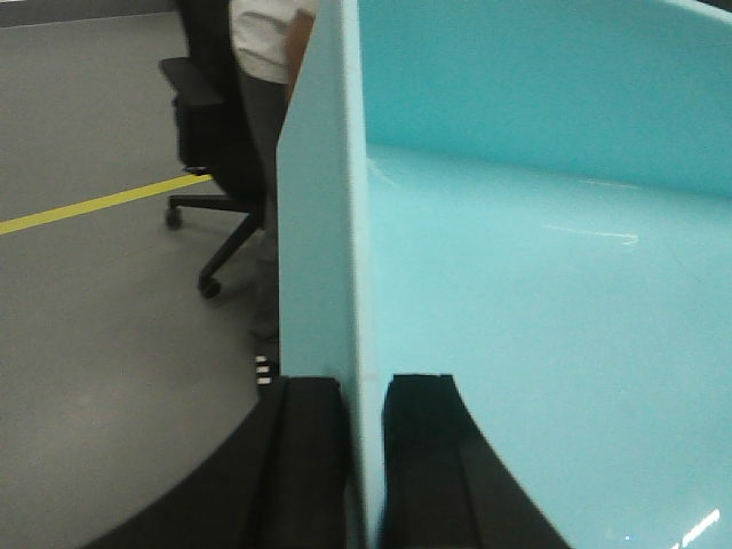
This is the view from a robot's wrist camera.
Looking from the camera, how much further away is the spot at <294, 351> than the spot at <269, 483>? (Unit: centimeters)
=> 8.4 cm
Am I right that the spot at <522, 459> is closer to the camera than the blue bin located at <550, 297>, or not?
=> yes
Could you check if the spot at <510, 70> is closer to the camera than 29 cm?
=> yes
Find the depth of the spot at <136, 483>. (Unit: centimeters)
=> 122.3 cm
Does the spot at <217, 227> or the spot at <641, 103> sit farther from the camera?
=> the spot at <217, 227>
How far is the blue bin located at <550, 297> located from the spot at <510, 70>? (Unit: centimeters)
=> 9.3 cm
